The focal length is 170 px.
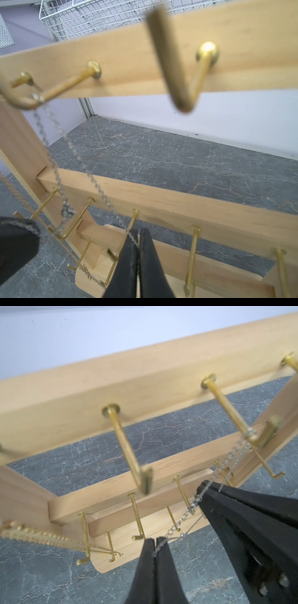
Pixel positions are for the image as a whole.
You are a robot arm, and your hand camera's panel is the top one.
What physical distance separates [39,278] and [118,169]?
232mm

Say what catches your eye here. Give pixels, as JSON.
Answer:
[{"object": "silver necklace", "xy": [67, 211]}, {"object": "top-bar hook", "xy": [25, 103]}]

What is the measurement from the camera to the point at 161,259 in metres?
0.163

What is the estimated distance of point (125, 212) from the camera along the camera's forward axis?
12.6cm

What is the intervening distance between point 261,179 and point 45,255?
0.407 m

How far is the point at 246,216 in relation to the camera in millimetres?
102

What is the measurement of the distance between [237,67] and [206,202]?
0.084 metres

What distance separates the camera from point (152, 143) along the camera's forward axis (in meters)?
0.465

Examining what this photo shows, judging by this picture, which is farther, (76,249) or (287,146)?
(287,146)

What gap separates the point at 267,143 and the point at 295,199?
0.433 ft

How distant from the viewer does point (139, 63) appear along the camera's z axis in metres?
0.054

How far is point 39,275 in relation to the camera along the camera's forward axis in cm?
25.6

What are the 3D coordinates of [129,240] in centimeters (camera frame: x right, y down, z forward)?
(-1.0, 4.2, 8.3)

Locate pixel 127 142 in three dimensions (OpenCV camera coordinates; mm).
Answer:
(-64, -18, 487)

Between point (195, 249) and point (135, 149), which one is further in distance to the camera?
point (135, 149)

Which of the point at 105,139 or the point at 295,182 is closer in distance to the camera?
the point at 295,182

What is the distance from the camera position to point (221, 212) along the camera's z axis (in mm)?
105

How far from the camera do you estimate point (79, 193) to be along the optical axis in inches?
5.34
